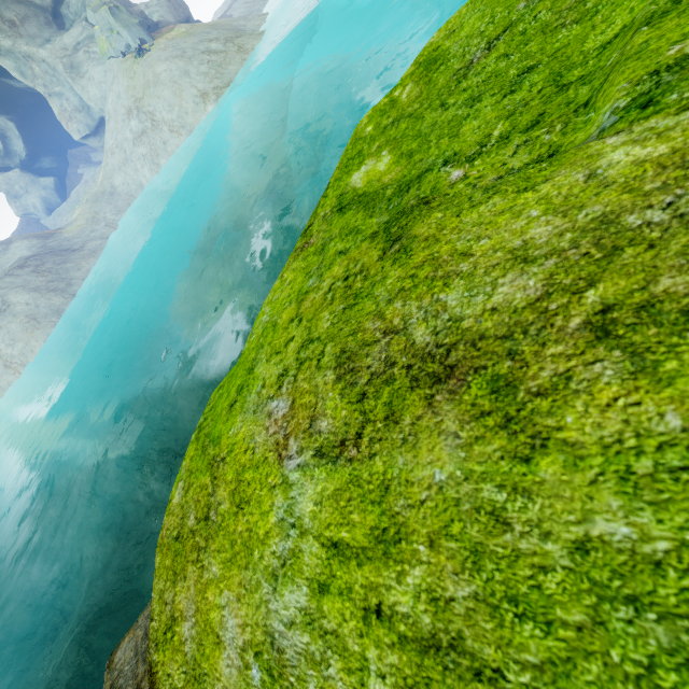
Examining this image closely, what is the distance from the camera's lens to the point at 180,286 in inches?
1003

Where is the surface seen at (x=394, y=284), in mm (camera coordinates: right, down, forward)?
(146, -175, 1007)

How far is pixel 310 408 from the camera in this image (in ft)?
3.27

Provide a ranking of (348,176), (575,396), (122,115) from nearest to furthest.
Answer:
(575,396)
(348,176)
(122,115)

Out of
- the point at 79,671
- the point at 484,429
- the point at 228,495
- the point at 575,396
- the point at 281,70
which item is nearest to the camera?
the point at 575,396

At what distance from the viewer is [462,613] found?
62 cm

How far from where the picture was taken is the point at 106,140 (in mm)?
36031

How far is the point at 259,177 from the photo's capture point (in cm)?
2734

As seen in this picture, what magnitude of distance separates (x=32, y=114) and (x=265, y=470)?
74.3m

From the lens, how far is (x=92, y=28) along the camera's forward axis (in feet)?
119

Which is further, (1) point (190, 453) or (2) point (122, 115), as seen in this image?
(2) point (122, 115)

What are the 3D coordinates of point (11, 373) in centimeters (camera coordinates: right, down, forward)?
(-2448, 210, 2531)

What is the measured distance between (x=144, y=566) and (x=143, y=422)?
306 inches

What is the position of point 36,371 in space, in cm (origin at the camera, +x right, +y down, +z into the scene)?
(-2233, 199, 2494)

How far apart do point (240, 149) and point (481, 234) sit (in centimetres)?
3391

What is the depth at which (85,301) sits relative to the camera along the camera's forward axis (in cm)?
2706

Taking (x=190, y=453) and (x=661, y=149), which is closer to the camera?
(x=661, y=149)

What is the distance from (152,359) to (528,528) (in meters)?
26.6

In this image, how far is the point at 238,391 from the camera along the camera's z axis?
4.21 feet

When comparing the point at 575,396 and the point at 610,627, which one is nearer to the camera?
the point at 610,627

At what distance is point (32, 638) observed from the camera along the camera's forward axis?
64.2 feet

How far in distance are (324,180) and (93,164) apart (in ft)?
183

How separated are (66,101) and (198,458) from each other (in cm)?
5842
